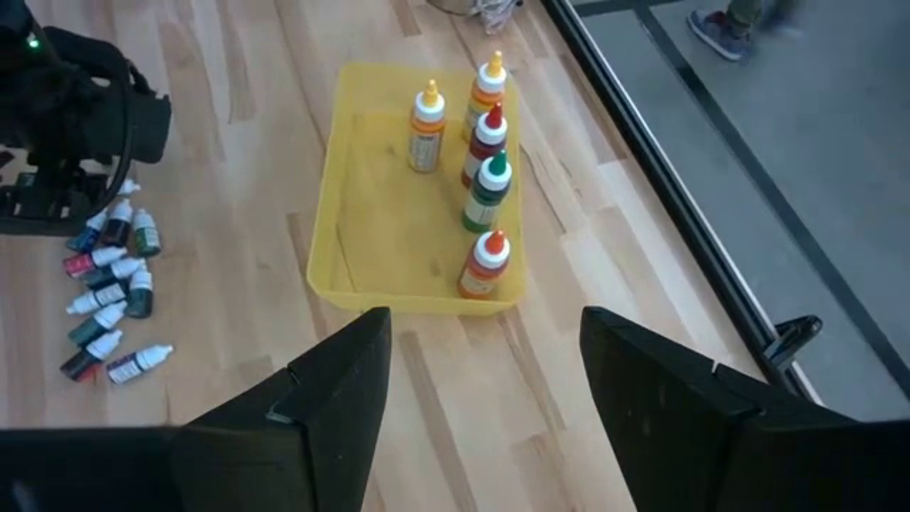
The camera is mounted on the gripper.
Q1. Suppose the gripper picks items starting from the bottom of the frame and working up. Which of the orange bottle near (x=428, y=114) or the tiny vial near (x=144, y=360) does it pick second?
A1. the orange bottle

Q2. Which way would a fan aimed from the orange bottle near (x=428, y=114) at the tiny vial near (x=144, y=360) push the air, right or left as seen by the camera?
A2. left

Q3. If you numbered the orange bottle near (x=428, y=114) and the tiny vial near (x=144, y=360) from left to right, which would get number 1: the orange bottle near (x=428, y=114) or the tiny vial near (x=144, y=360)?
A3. the tiny vial

